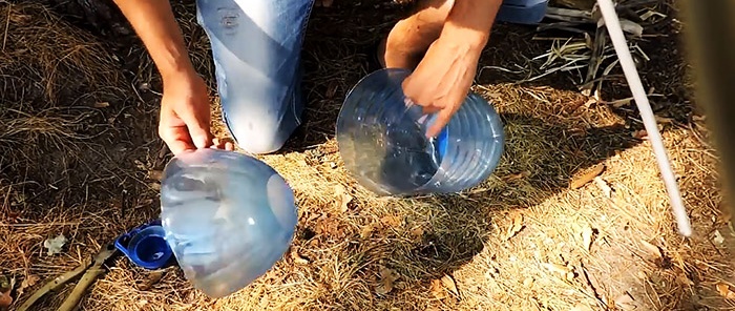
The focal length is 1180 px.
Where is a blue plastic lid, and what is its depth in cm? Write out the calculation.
Position in the image: (146, 246)
Opposite edges: (116, 239), (171, 253)
Apparent span = sqrt((171 - 116)**2 + (253 - 239)**2) = 57 px
Actual span ~ 6.3 cm
Depth = focal length * actual span / apparent span = 1180 * 6.3 / 57 = 130.4 cm
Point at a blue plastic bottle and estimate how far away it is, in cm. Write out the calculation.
Position in the image: (405, 143)
Opposite edges: (338, 124), (498, 158)
Apparent span = sqrt((498 - 338)**2 + (158 - 124)**2) = 164 px
Actual span ~ 18.6 cm
Depth = focal length * actual span / apparent span = 1180 * 18.6 / 164 = 133.8 cm
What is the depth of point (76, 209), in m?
1.311
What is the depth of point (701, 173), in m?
1.386
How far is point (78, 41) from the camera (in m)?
1.376
